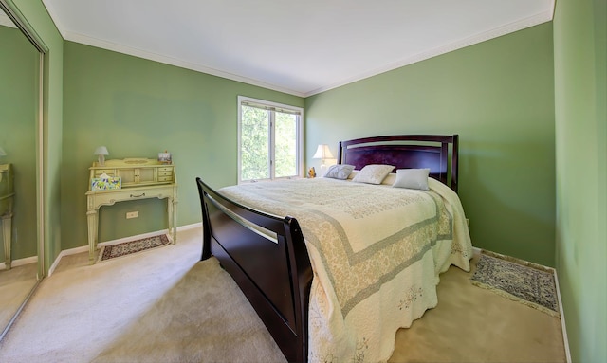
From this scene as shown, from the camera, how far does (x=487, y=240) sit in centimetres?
274

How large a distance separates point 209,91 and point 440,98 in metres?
3.59

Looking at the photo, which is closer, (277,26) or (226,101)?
(277,26)

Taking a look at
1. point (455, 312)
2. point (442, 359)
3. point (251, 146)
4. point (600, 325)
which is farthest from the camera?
point (251, 146)

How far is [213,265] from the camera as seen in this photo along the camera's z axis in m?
2.48

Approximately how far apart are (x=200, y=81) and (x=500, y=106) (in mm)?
4221

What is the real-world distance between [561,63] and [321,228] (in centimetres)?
242

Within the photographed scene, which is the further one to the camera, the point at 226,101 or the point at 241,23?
the point at 226,101

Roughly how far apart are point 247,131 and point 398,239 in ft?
11.6

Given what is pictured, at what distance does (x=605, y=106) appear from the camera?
2.46 ft

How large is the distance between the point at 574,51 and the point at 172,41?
3800 millimetres

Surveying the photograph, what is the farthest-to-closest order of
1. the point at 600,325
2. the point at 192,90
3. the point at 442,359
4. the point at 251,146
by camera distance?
the point at 251,146 > the point at 192,90 > the point at 442,359 > the point at 600,325

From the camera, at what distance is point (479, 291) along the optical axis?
2006 mm

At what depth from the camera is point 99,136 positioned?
290 centimetres

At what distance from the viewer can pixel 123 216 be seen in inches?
122

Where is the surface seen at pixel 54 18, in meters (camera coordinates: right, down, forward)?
(-2.63, -1.72, 2.34)

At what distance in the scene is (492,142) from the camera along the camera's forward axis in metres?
2.67

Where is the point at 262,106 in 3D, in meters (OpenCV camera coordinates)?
(-0.83, -1.51, 4.46)

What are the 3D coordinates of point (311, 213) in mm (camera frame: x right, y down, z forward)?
(53, 211, 1451)

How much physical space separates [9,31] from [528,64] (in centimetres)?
471

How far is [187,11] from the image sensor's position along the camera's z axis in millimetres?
2279

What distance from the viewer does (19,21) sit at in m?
1.71

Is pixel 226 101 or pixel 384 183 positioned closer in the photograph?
pixel 384 183
